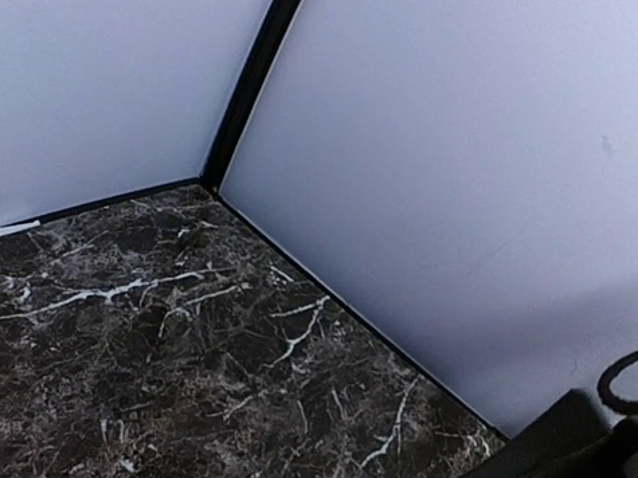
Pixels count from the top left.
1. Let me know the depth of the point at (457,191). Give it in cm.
61.0cm
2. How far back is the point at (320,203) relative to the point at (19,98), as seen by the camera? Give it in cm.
30.8cm
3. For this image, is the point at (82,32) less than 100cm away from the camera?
yes
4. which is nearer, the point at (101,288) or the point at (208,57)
the point at (101,288)
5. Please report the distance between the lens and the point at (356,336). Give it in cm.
62.6cm
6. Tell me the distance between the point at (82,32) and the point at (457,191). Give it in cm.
51.5cm
